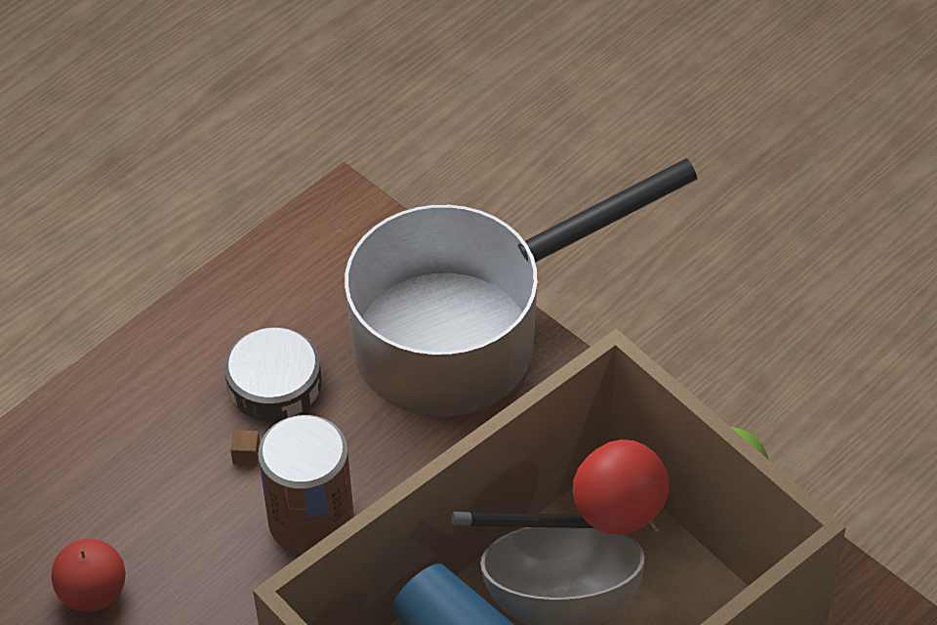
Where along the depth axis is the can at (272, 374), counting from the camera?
Close to 2.11 m.

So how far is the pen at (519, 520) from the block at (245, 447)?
Best guess: 0.30 m.

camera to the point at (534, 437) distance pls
It's about 1.96 m away.

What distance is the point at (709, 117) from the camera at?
3.21 m, roughly.

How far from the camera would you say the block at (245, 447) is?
Close to 2.08 m.

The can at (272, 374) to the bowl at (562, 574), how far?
About 0.34 m.

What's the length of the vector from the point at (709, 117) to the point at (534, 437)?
1.33 m

